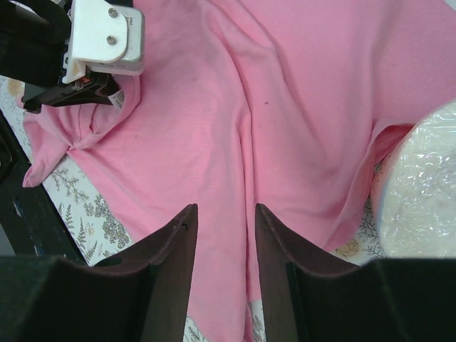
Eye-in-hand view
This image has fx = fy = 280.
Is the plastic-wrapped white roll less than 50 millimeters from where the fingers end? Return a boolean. False
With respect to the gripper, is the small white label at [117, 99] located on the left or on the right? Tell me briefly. My answer: left.
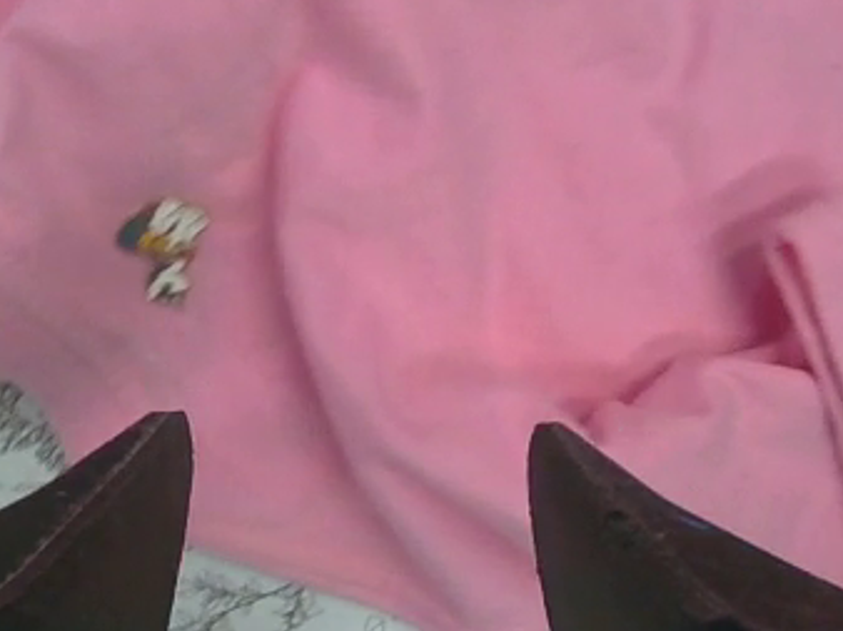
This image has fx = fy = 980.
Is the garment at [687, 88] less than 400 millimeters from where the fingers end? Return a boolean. True
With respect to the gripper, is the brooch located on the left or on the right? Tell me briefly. My answer: left.
